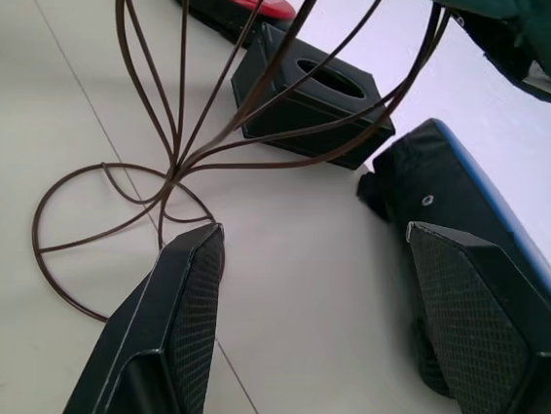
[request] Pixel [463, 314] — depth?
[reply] 7.4 cm.
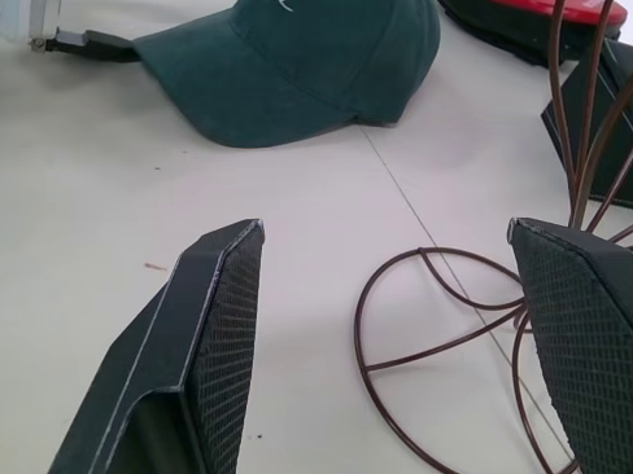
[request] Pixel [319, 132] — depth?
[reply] 40.0 cm.
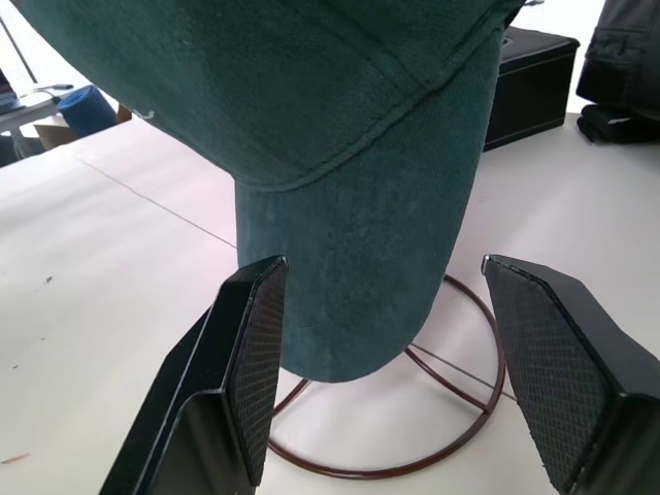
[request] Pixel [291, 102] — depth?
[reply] 9.2 cm.
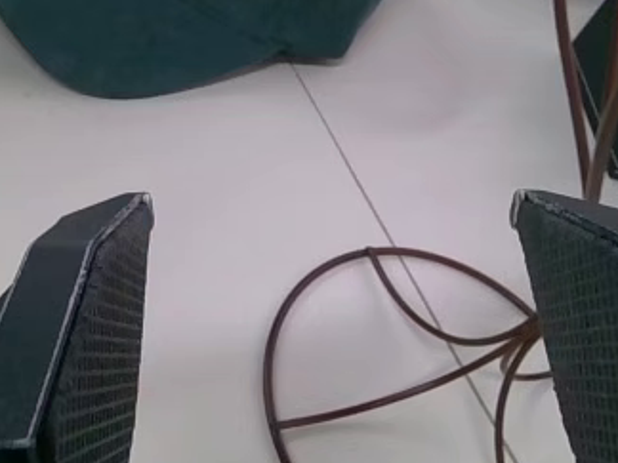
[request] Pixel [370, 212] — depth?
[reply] 37.1 cm.
